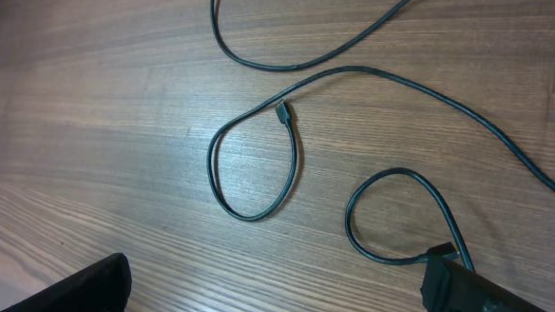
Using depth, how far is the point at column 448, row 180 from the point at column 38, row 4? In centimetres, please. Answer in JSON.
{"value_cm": 83.6}
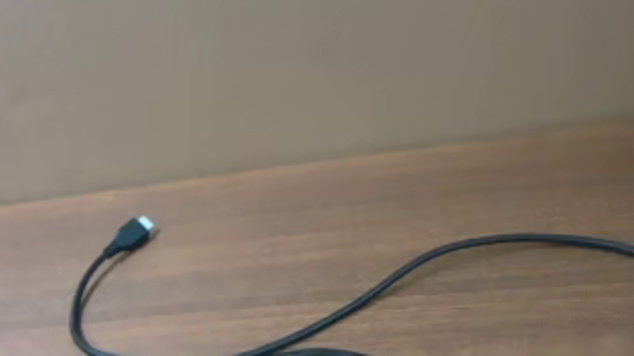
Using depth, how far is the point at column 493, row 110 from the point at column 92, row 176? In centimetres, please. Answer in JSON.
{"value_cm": 42.6}
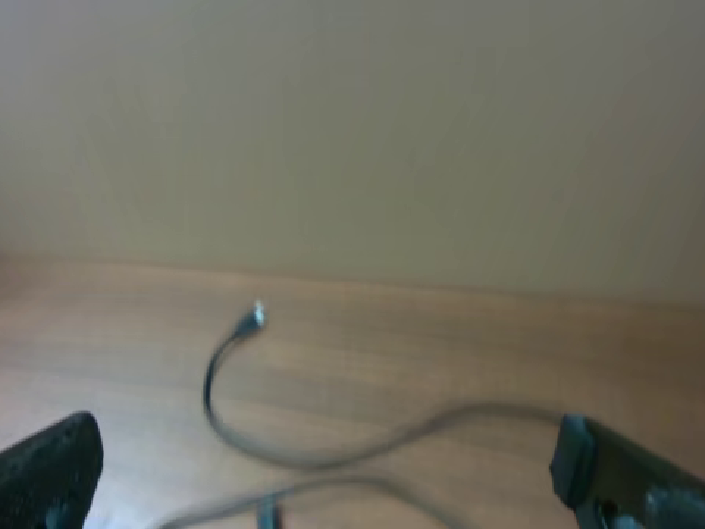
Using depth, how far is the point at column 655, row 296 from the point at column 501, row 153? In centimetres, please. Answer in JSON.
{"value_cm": 24.5}
